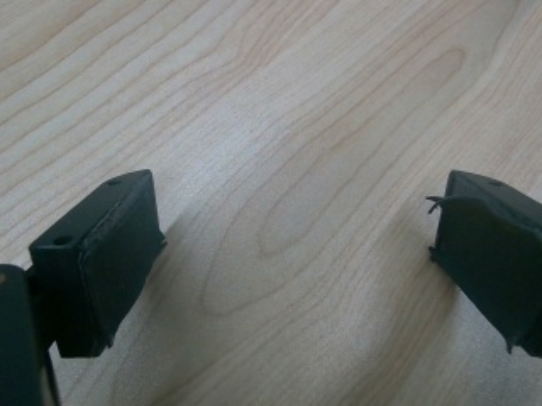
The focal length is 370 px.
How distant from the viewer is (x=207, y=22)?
0.449ft

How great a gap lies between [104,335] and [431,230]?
0.283ft

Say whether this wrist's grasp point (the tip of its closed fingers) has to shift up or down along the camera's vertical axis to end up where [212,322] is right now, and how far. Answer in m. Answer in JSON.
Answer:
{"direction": "down", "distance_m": 0.028}

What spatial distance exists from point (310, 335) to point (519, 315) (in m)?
0.046

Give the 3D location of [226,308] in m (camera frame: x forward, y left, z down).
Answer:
(0.095, 0.012, 0.027)

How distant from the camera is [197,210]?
0.106 metres

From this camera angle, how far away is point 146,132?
117 mm

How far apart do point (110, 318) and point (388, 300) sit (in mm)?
67

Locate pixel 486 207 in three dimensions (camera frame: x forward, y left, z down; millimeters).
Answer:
(74, -44, 1)

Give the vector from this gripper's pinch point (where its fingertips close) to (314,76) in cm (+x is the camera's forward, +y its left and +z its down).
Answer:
(1.5, -0.4, -4.6)

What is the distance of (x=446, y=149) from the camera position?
11.5 cm

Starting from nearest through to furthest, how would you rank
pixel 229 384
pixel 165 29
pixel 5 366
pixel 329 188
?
pixel 5 366 → pixel 229 384 → pixel 329 188 → pixel 165 29

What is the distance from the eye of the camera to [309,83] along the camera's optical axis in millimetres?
125

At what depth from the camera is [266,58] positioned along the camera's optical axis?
0.426ft

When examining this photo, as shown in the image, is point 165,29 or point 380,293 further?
point 165,29

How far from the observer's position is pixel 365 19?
0.453 ft

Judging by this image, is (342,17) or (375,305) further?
(342,17)

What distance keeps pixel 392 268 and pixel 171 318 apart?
6.0 centimetres

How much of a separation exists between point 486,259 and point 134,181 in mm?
77

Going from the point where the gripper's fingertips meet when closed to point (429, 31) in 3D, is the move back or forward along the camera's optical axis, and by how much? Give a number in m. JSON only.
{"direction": "forward", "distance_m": 0.024}

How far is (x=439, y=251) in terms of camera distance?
0.327ft

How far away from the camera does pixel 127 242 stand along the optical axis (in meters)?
0.075

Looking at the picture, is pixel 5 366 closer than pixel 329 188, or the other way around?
pixel 5 366

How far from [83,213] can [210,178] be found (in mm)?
45

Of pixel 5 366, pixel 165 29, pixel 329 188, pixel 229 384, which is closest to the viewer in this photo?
pixel 5 366

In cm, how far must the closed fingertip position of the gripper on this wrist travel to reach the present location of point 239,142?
2.9

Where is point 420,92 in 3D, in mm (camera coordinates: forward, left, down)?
(124, -51, -38)
